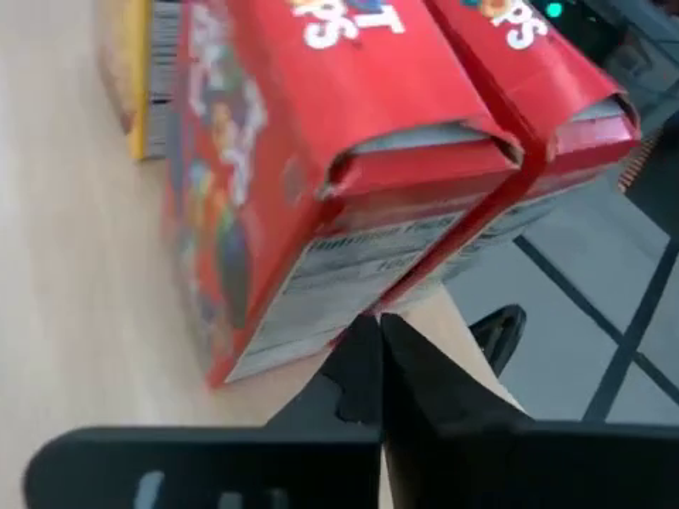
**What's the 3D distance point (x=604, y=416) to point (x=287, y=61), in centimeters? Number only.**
182.2

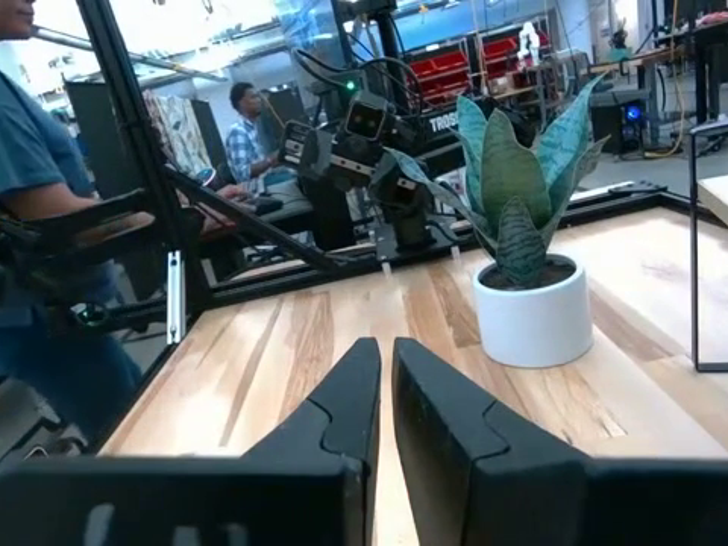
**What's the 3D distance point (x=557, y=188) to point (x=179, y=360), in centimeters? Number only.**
45.4

